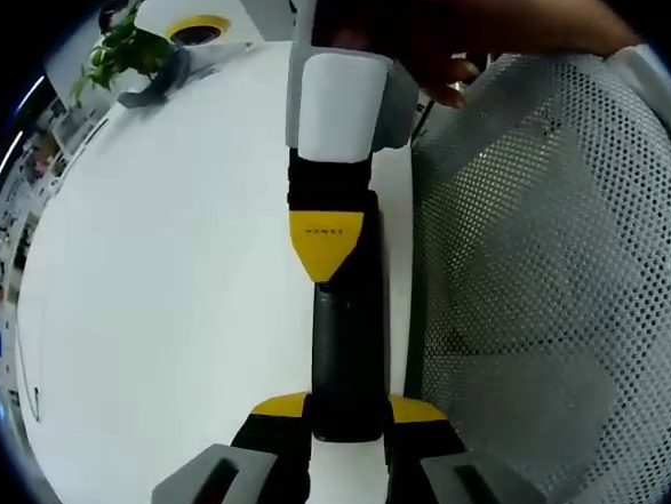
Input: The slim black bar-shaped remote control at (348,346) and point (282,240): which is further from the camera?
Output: Point (282,240)
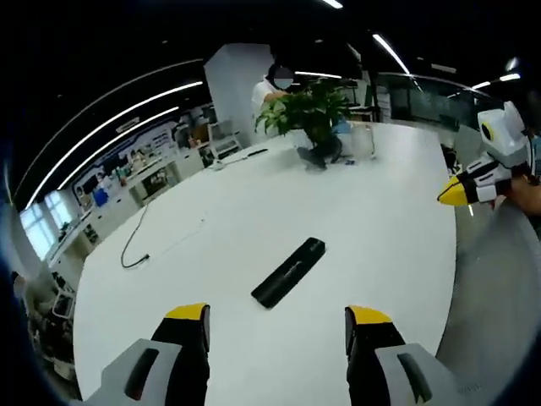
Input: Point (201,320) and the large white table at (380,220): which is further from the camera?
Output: The large white table at (380,220)
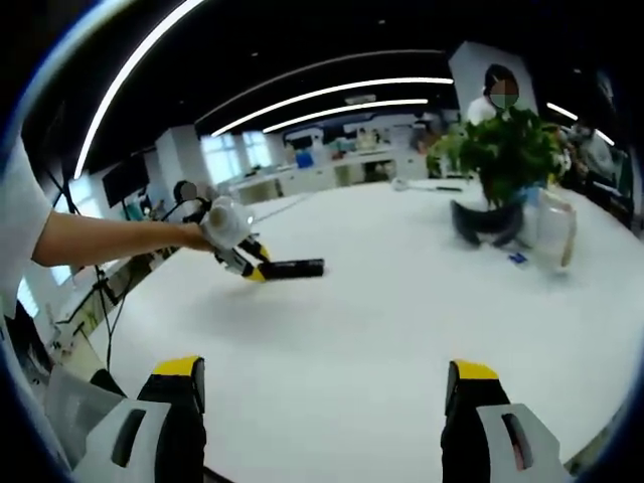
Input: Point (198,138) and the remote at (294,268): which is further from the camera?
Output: Point (198,138)
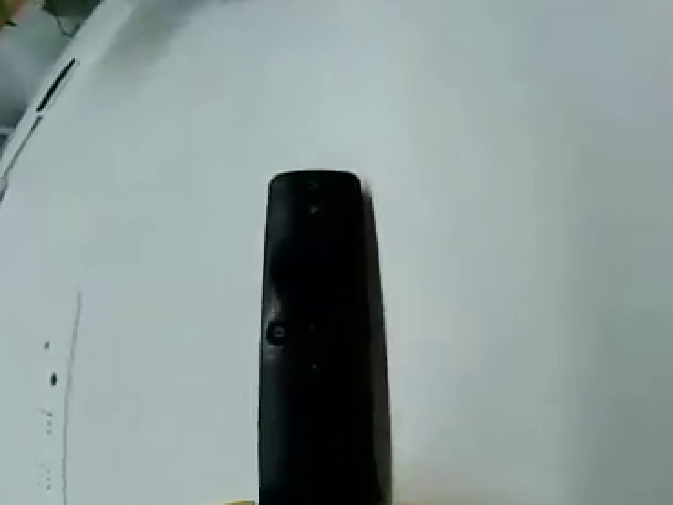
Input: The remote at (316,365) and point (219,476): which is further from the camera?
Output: Point (219,476)
